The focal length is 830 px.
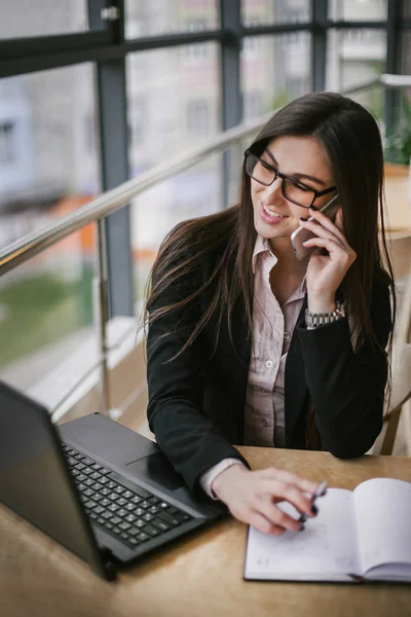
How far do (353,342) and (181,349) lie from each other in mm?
282

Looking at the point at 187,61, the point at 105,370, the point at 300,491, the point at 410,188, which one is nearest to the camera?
the point at 300,491

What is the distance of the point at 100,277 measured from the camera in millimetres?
2219

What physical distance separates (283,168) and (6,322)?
1652 mm

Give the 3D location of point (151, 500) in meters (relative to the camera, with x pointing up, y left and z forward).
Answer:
(-0.24, 0.07, 1.06)

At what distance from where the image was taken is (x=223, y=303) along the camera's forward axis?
1411 mm

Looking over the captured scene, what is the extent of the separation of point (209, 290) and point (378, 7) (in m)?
5.18

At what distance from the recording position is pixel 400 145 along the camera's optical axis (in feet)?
11.9

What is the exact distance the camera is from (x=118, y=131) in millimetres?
3230

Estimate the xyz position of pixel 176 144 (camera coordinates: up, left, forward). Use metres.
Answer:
(0.78, 0.14, 3.95)

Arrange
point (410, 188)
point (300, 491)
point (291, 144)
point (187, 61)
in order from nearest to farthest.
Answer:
1. point (300, 491)
2. point (291, 144)
3. point (410, 188)
4. point (187, 61)

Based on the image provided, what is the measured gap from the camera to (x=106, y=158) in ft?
10.7

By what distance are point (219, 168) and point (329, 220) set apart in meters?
3.26

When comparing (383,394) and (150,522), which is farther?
(383,394)

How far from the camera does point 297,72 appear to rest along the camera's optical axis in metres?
5.54

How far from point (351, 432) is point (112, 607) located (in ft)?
1.69

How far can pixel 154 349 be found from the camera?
1366 mm

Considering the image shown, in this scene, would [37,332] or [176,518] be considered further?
[37,332]

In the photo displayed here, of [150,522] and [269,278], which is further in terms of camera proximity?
[269,278]

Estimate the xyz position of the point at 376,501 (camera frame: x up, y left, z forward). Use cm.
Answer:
(-24, -21, 103)

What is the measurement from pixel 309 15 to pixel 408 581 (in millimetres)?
5272

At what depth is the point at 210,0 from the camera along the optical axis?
4.31 metres

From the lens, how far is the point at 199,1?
13.7ft
